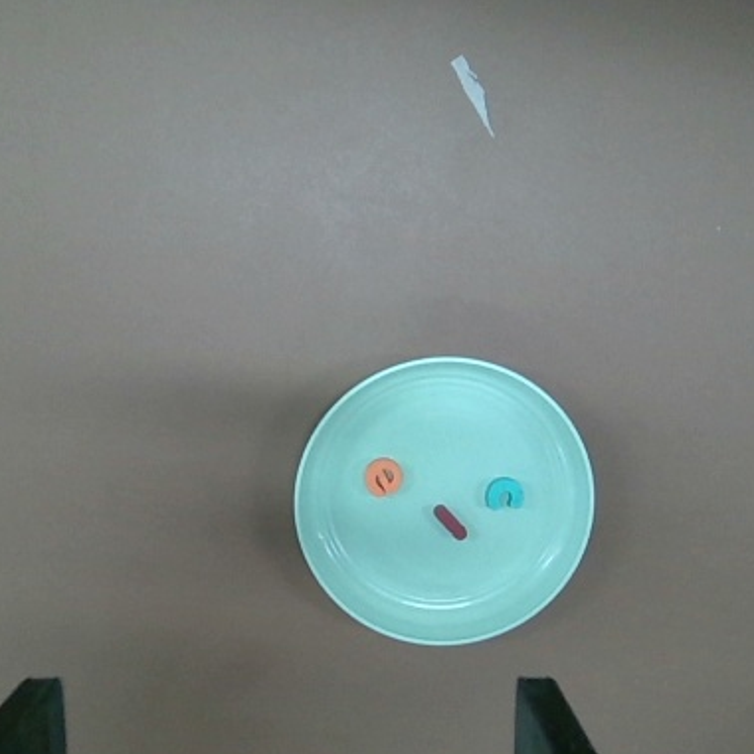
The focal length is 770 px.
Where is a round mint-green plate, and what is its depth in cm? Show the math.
Pixel: (464, 424)
Edges: (295, 501), (592, 501)
Apparent size = 592 - 295 = 297 px
True size ≈ 19.5 cm
Depth = focal length × true size / apparent size = 770 × 19.5 / 297 = 50.6 cm
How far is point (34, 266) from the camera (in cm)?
51.1
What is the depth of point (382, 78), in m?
0.486
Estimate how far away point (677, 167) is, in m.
0.491
